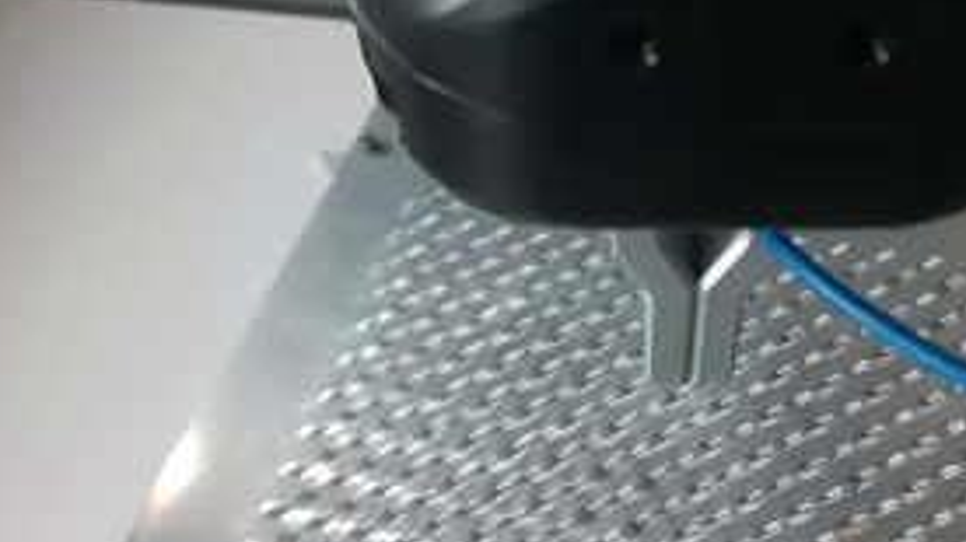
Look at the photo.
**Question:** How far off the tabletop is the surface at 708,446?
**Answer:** Approximately 0.000 m.

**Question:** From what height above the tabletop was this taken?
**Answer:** Approximately 0.382 m.

